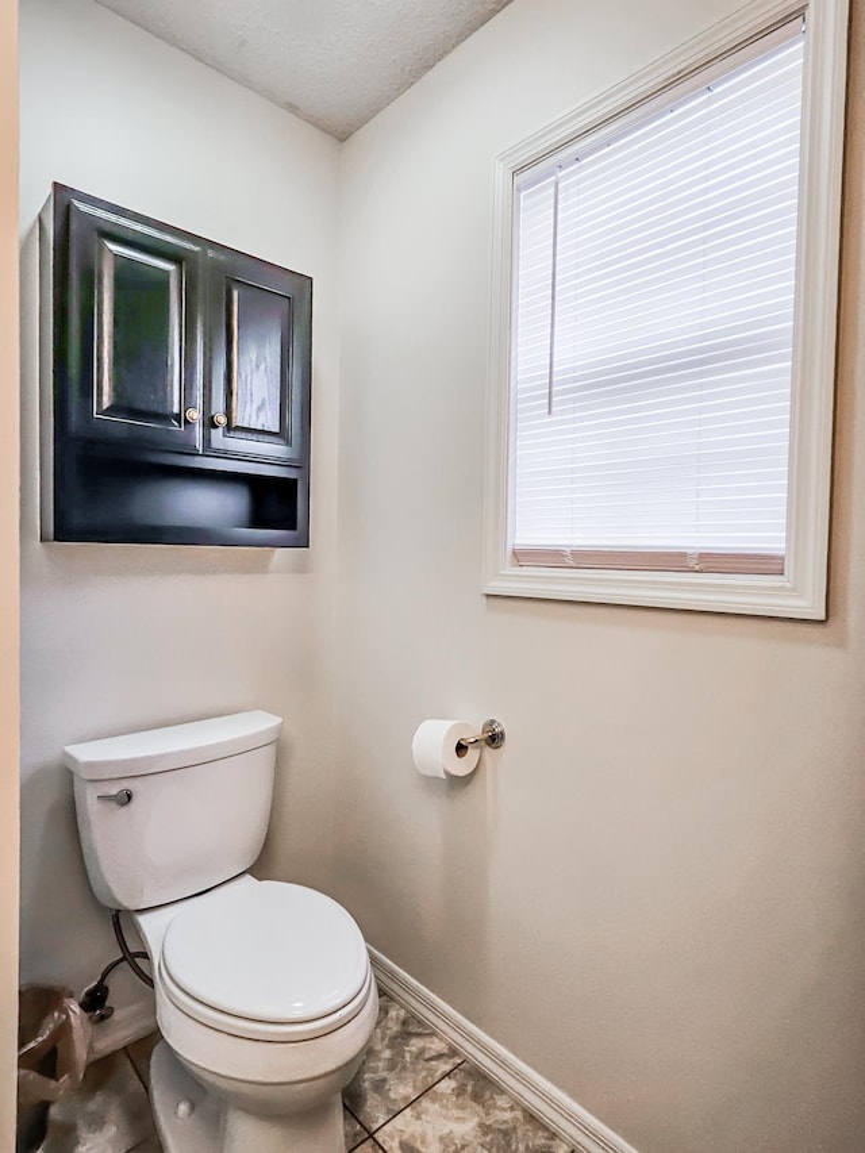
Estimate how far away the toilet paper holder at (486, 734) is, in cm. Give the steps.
Edge pixels: (458, 739), (504, 742)
Physical span: about 11.3 cm
Span in pixels = sqrt((504 - 458)^2 + (742 - 739)^2) = 46 px
Focal length: about 630 px
Distance = focal length * physical span / span in pixels = 630 * 11.3 / 46 = 154.8 cm
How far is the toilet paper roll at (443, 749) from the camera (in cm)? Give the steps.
Edge pixels: (410, 749), (481, 749)
Physical span: about 17.1 cm
Span in pixels = 481 - 410 = 71 px
Distance = focal length * physical span / span in pixels = 630 * 17.1 / 71 = 151.7 cm
